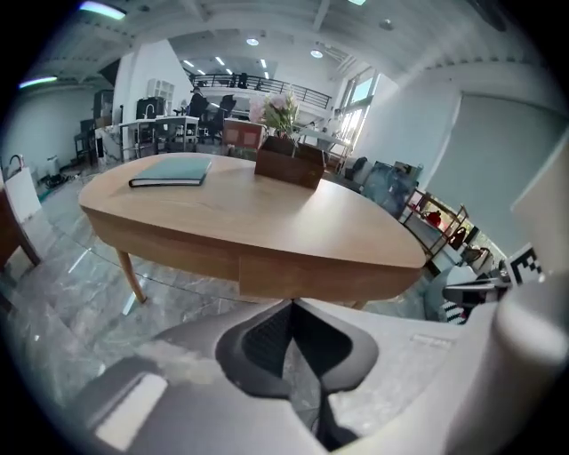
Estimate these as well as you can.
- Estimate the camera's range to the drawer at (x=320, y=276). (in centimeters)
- ~18.3 cm
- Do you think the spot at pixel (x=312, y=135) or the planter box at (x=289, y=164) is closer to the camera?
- The planter box at (x=289, y=164)
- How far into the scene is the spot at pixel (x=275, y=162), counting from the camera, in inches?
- ~13.4 in
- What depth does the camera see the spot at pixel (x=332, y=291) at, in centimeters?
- ~21.3 cm
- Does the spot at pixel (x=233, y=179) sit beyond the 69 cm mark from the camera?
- Nope
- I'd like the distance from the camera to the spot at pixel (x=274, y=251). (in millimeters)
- ~147 mm
